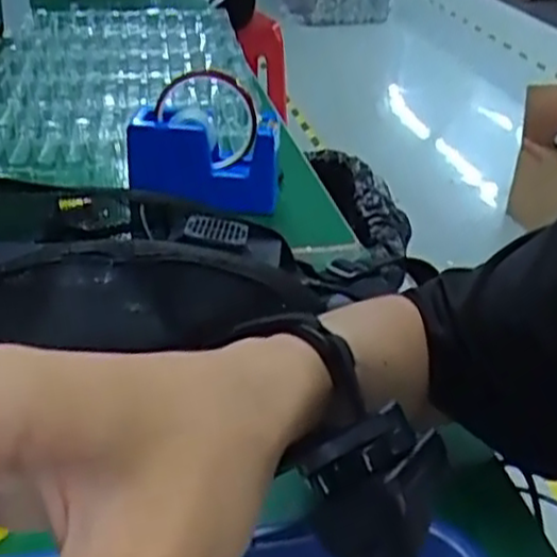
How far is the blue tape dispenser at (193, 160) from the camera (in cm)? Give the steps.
Edges: (126, 158), (278, 165)
Physical size ≈ 13.6 cm
Size in pixels = √((278 - 126)² + (165 - 158)²) = 152 px
Focal length ≈ 770 px
Depth = focal length · physical size / size in pixels = 770 · 13.6 / 152 = 68.9 cm
